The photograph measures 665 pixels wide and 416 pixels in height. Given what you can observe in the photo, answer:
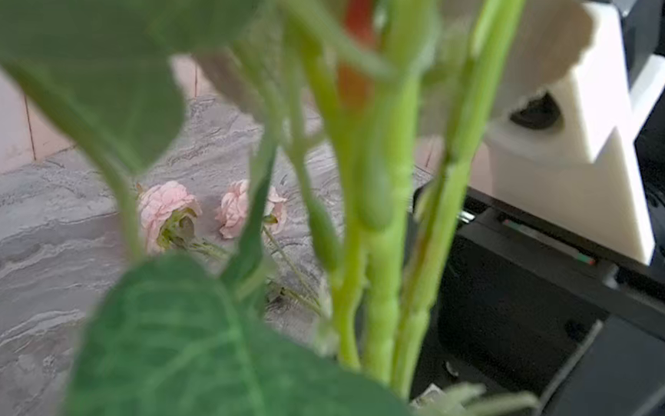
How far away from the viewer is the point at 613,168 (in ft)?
0.398

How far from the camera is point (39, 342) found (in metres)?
0.462

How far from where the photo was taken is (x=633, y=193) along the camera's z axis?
0.125 meters

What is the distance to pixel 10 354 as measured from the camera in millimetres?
451

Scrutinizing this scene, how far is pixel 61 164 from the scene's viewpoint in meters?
0.619

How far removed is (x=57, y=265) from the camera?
521 millimetres

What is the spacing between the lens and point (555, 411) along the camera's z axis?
4.61 inches
